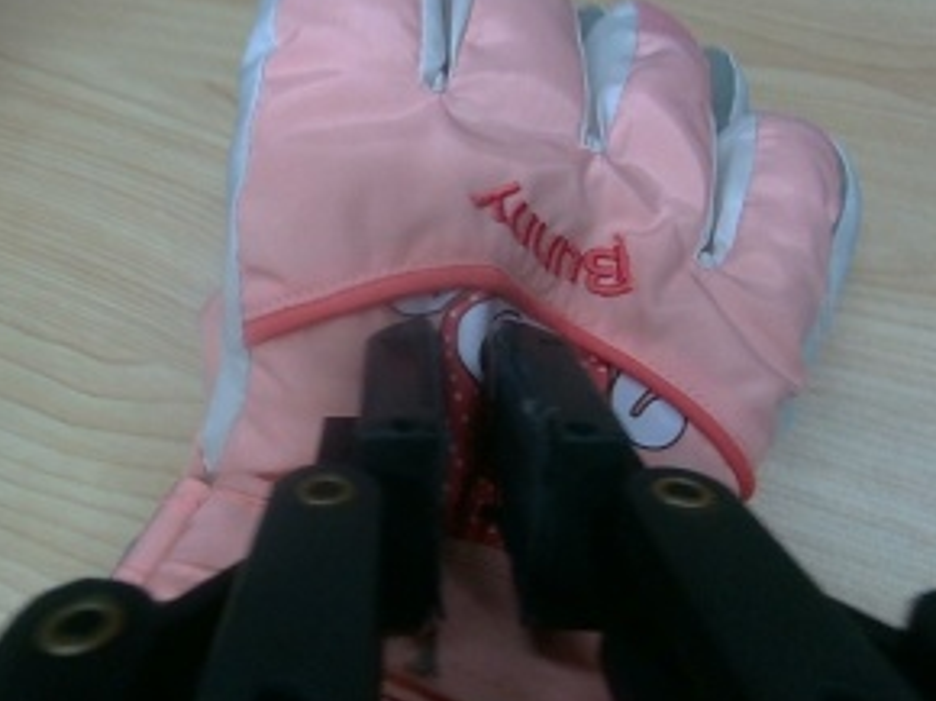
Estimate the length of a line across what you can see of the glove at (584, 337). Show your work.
Actual size ≈ 9.7 cm
Opposite edges: (230, 250), (794, 390)
Size in pixels = √((794 − 230)² + (390 − 250)²) = 581 px
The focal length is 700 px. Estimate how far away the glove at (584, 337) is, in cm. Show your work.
Distance = focal length × actual size / size in pixels = 700 × 9.7 / 581 = 11.7 cm
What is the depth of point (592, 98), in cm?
13.6
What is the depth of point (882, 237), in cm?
17.5
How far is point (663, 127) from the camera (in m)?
0.125
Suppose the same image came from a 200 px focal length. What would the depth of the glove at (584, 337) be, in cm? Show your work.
Distance = focal length × actual size / size in pixels = 200 × 9.7 / 581 = 3.3 cm
